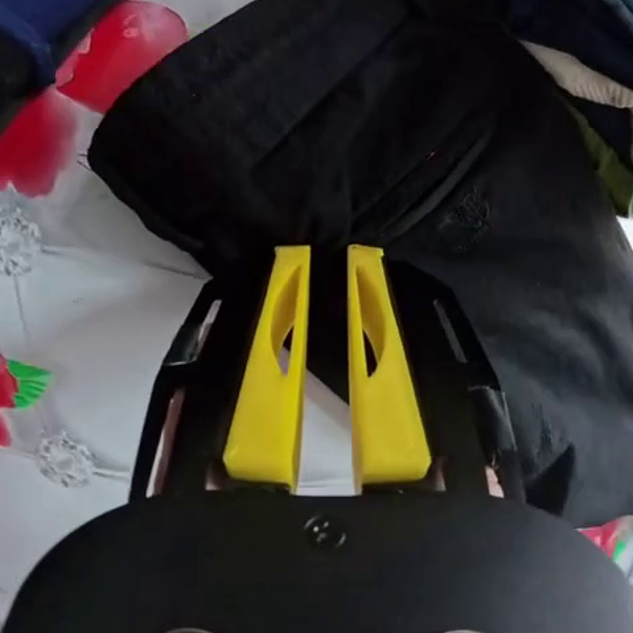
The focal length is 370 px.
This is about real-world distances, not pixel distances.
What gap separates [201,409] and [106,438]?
14.9 cm

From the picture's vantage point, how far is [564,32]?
0.183 m

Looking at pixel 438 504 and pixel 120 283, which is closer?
pixel 438 504

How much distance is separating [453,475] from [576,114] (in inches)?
14.31

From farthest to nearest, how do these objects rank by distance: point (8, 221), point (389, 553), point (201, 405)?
1. point (8, 221)
2. point (201, 405)
3. point (389, 553)

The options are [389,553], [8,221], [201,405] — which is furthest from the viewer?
[8,221]

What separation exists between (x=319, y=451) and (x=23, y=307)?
185 millimetres

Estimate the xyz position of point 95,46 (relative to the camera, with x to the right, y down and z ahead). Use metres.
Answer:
(-0.127, -0.141, 0.148)

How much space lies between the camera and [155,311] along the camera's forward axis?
184mm

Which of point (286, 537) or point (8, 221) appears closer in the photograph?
point (286, 537)

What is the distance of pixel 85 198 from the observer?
163mm

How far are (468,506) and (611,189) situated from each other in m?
0.396

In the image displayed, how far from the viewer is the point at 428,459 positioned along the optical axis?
67 mm

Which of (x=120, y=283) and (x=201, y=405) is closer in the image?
(x=201, y=405)

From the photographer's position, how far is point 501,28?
201 mm

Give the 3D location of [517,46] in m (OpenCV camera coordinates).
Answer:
(0.162, -0.207, 0.215)

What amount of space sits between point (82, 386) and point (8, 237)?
0.087 meters

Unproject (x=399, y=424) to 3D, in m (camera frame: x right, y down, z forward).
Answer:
(0.016, 0.022, 0.073)

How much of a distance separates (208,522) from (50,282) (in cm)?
16.8

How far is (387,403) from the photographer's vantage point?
0.077 metres

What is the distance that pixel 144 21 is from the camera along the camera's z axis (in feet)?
0.506

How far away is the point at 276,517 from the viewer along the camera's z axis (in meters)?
0.055

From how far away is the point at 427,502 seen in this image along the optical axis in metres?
0.056
